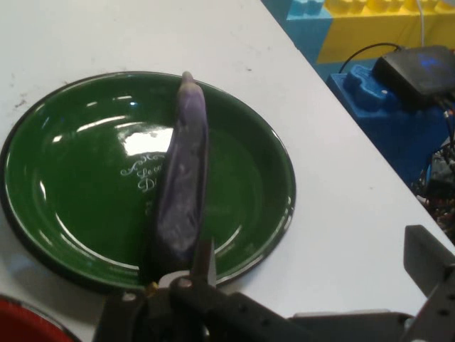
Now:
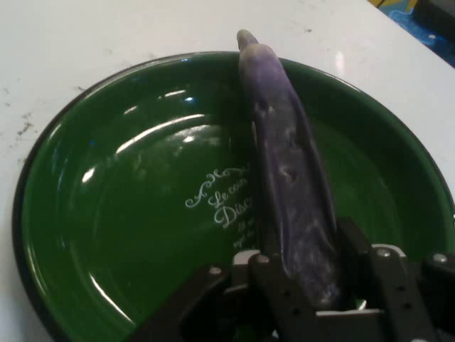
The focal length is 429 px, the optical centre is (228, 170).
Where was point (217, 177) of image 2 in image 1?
[148, 159]
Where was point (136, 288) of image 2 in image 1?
[72, 216]
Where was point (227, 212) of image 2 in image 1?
[148, 182]
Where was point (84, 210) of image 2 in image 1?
[49, 163]
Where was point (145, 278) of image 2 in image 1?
[80, 212]
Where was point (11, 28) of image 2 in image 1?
[25, 31]
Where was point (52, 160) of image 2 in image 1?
[33, 126]
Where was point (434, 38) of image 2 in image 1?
[386, 93]
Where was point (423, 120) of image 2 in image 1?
[310, 147]
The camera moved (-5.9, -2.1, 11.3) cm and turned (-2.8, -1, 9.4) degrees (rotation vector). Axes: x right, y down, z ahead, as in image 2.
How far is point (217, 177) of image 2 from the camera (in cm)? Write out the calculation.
In image 1: (148, 159)
Lens distortion: small
Without the rotation = (148, 159) rotated by (2.8, 1, -9.4) degrees = (153, 151)
Shift in x = 153 - 217 = -64 px
Pixels from centre = 153 - 228 = -75 px
Depth = (focal length * move right - pixels from centre * move ahead) / shift = (429 * (-5.9) - (-75) * 11.3) / (-64) = (-2531.1 - (-847.5)) / (-64) = -1683.6 / (-64) = 26.3 cm
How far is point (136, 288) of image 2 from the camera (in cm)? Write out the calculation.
In image 1: (72, 216)
Lens distortion: small
Without the rotation = (72, 216) rotated by (2.8, 1, -9.4) degrees = (89, 219)
Shift in y = 219 - 288 = -69 px
Pixels from centre = 219 - 170 = 49 px
Depth = (focal length * move down - pixels from centre * move ahead) / shift = (429 * (-2.1) - 49 * 11.3) / (-69) = (-900.9 - 553.7) / (-69) = -1454.6 / (-69) = 21.1 cm
